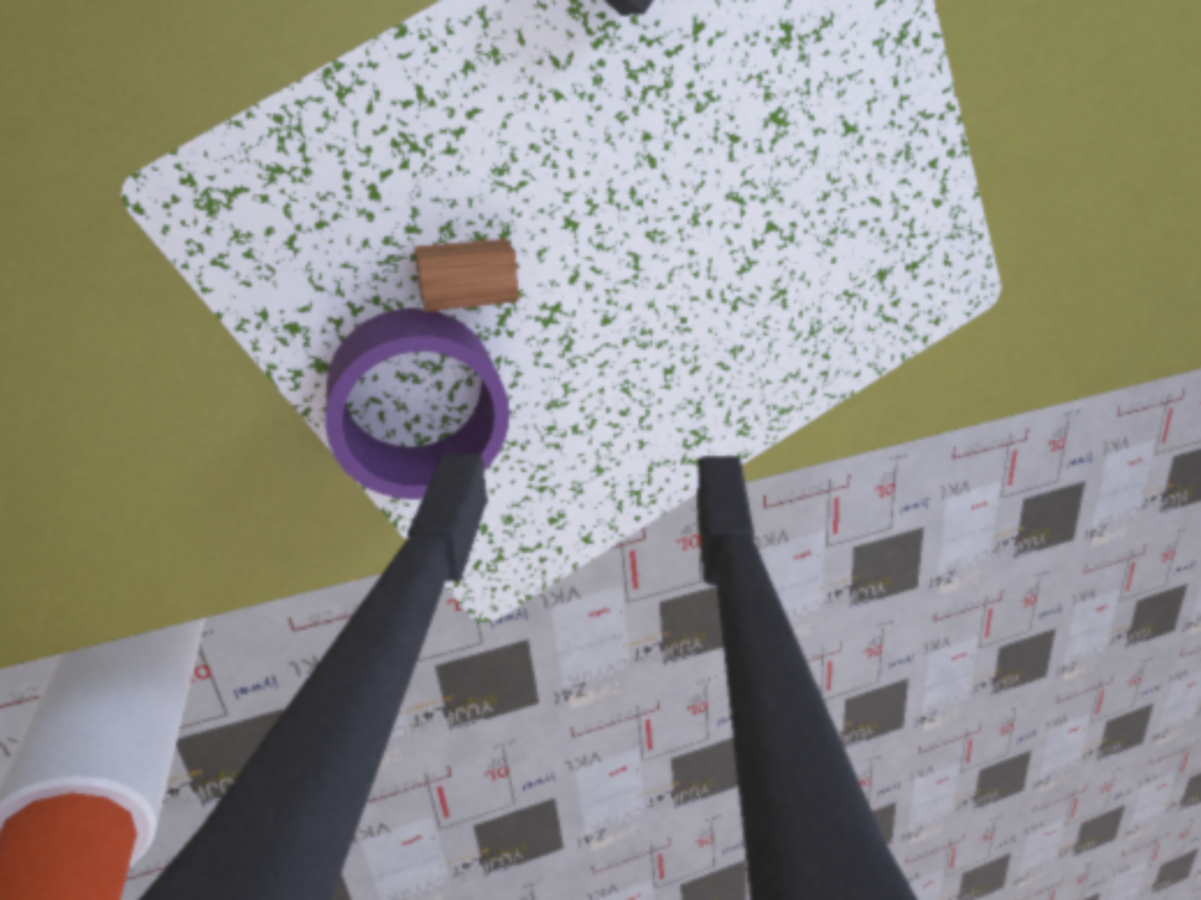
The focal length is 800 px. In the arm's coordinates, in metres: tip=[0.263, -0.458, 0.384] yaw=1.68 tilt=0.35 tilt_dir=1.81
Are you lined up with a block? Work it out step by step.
Block: pixel (466, 274)
Going straight down, the gripper lands at: (419, 176)
Offset right in the picture ≈ 0.016 m
Offset up in the picture ≈ -0.045 m
Picture right, in the arm's axes = (cos(yaw), sin(yaw)) = (cos(1.68), sin(1.68)) = (-0.109, 0.994)
Picture up, in the arm's axes = (-sin(yaw), cos(yaw)) = (-0.994, -0.109)
Move = offset right × picture right + offset up × picture up = 0.016 × (-0.109, 0.994) + (-0.045) × (-0.994, -0.109) = (0.043, 0.021) m
Goal = tip + move = (0.263, -0.458) + (0.043, 0.021) = (0.306, -0.437) m
Distance to move = √(0.043² + 0.021²) = 0.048 m
Lined up (within 0.02 m)? 0.048 ≥ 0.02, so no
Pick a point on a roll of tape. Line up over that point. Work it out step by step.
Roll of tape: pixel (394, 459)
Going straight down, the gripper lands at: (419, 176)
Offset right in the picture ≈ -0.032 m
Offset up in the picture ≈ -0.149 m
Picture right, in the arm's axes = (cos(yaw), sin(yaw)) = (cos(1.68), sin(1.68)) = (-0.109, 0.994)
Picture up, in the arm's axes = (-sin(yaw), cos(yaw)) = (-0.994, -0.109)
Move = offset right × picture right + offset up × picture up = -0.032 × (-0.109, 0.994) + (-0.149) × (-0.994, -0.109) = (0.152, -0.016) m
Goal = tip + move = (0.263, -0.458) + (0.152, -0.016) = (0.415, -0.474) m
Distance to move = √(0.152² + (-0.016)²) = 0.153 m
Already lined up (within 0.02 m)? 0.153 ≥ 0.02, so no
